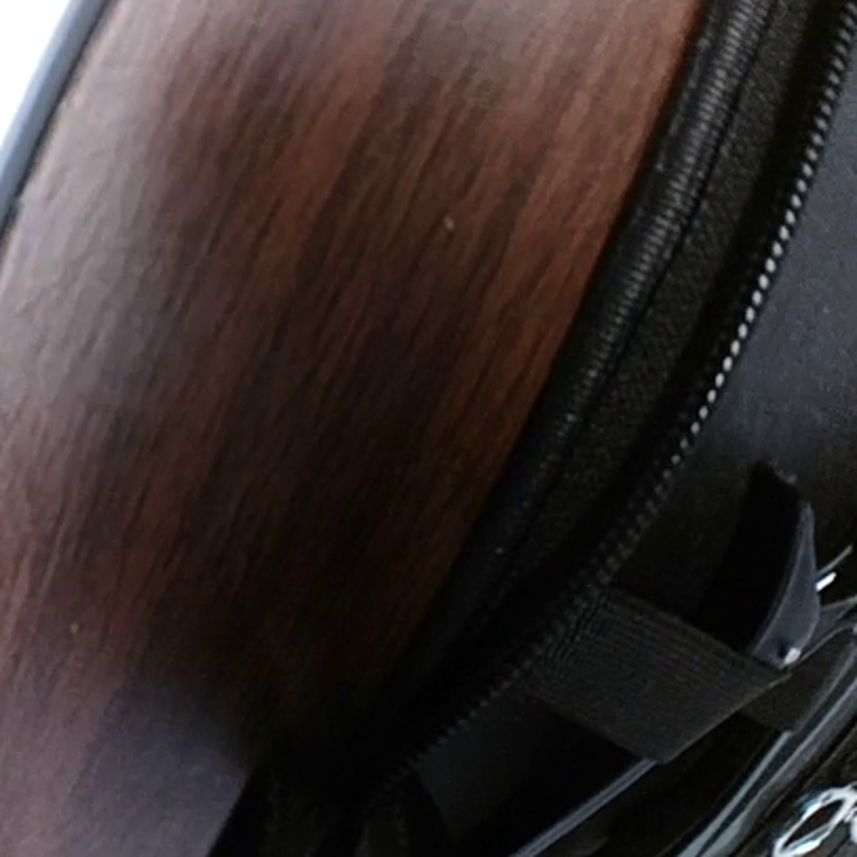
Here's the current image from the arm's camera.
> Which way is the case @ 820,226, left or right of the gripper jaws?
right
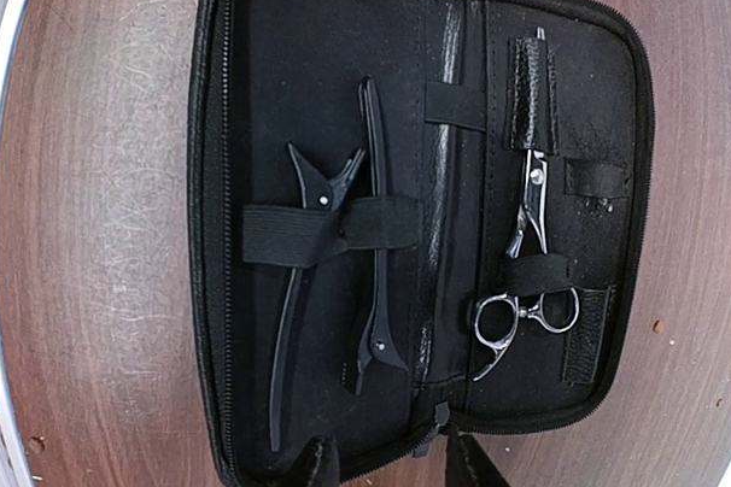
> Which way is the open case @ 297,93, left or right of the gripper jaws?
left
